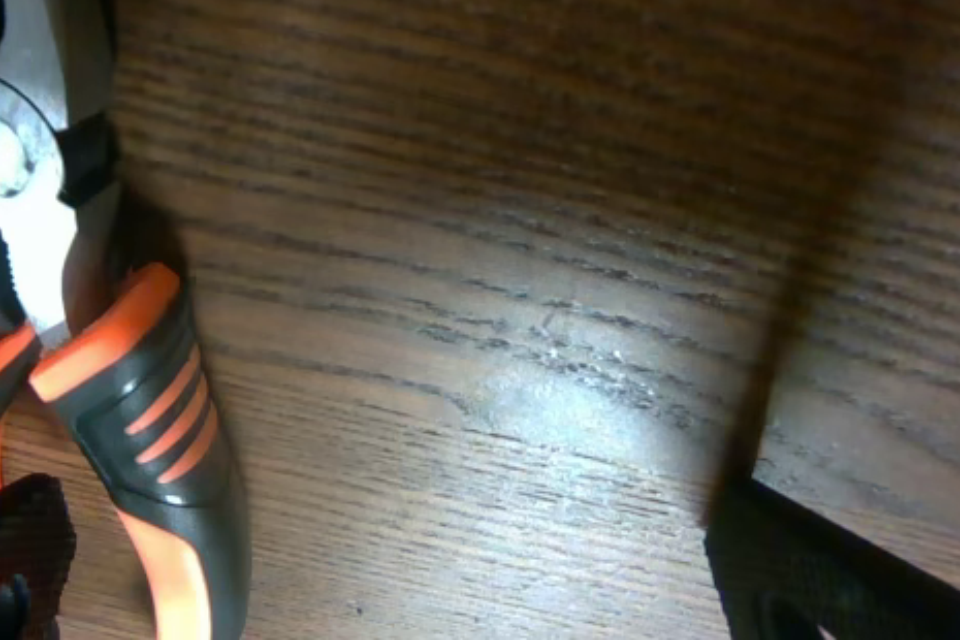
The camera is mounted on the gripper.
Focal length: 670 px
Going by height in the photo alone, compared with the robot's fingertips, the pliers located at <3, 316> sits higher.
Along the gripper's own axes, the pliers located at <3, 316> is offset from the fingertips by 4.4 cm left, 3.4 cm up and 0.5 cm back.
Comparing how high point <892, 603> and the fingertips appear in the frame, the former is lower.
